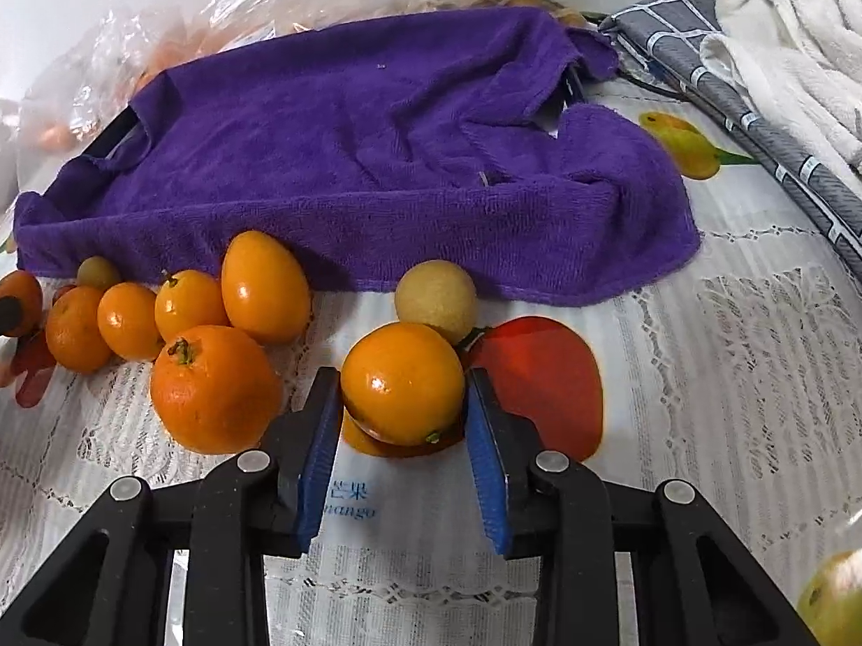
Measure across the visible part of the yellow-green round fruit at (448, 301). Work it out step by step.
Actual size ~ 2.6 cm
Edges: (399, 280), (477, 314)
Size in pixels = sqrt((477 - 399)**2 + (314 - 280)**2) = 85 px
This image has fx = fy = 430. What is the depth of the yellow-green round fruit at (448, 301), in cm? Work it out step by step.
Depth = focal length * actual size / size in pixels = 430 * 2.6 / 85 = 13.2 cm
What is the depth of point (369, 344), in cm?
11.2
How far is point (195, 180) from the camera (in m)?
0.232
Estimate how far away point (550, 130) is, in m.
0.202
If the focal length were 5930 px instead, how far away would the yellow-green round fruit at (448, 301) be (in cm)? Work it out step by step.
Depth = focal length * actual size / size in pixels = 5930 * 2.6 / 85 = 181.4 cm
